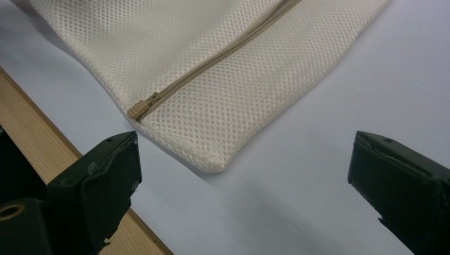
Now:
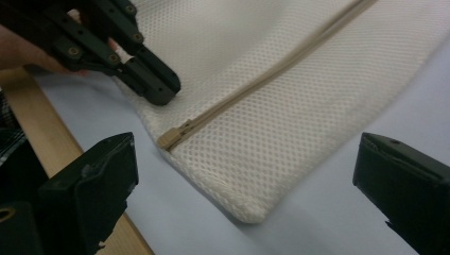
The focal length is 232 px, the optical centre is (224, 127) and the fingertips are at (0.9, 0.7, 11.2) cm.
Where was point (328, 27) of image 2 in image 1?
[278, 7]
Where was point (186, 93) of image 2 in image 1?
[152, 69]
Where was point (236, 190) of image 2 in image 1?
[199, 148]
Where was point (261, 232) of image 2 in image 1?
[222, 179]
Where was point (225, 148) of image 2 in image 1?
[188, 113]
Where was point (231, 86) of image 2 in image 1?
[193, 61]
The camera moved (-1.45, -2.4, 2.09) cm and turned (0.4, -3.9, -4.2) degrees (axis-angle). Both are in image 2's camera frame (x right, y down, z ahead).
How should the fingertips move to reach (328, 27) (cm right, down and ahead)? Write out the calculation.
In image 1: (278, 7)
Lens distortion: small
Without the rotation = (278, 7) rotated by (-0.4, 3.9, 4.2) degrees = (304, 12)
Shift in x = 304 − 328 = -24 px
Pixels from centre = 304 − 224 = 80 px
Depth = (focal length × move right − pixels from centre × move ahead) / shift = (232 × (-1.45) − 80 × 2.09) / (-24) = (-336.4 − 167.2) / (-24) = -503.6 / (-24) = 21.0 cm
Right of the camera ≈ 9.5 cm
Down from the camera ≈ -9.2 cm
Offset = (right, down, depth) − fingertips = (9.5, -9.2, 21.0) − (0.9, 0.7, 11.2) = (8.6, -9.9, 9.8) cm
Would the fingertips close on that exact spot? no
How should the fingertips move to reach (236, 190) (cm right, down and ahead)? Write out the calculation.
In image 1: (199, 148)
Lens distortion: small
Without the rotation = (199, 148) rotated by (-0.4, 3.9, 4.2) degrees = (213, 148)
Shift in y = 148 − 190 = -42 px
Pixels from centre = 148 − 127 = 21 px
Depth = (focal length × move down − pixels from centre × move ahead) / shift = (232 × (-2.4) − 21 × 2.09) / (-42) = (-556.8 − 43.89) / (-42) = -600.69 / (-42) = 14.3 cm
Right of the camera = (x − centre x) × depth / focal length = (236 − 224) × 14.3 / 232 = 0.7 cm
Down from the camera = (y − centre y) × depth / focal length = (190 − 127) × 14.3 / 232 = 3.9 cm
Offset = (right, down, depth) − fingertips = (0.7, 3.9, 14.3) − (0.9, 0.7, 11.2) = (-0.2, 3.2, 3.1) cm
Would the fingertips close on that exact spot? no
